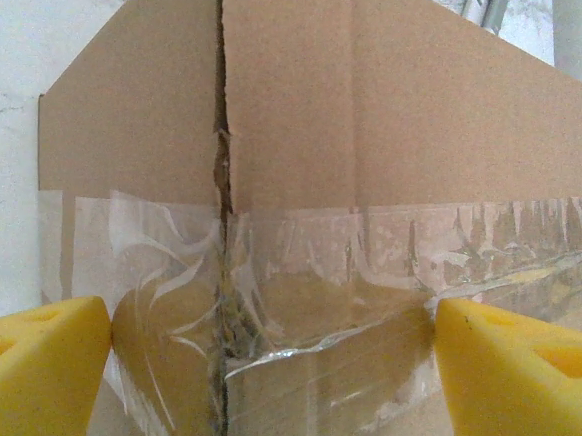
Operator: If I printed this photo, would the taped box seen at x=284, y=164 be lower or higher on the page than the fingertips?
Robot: Higher.
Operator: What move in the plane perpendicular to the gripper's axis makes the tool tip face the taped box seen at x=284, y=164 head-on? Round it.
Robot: Right 0.00 meters; up 0.05 meters.
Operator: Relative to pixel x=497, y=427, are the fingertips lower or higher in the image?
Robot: Higher.
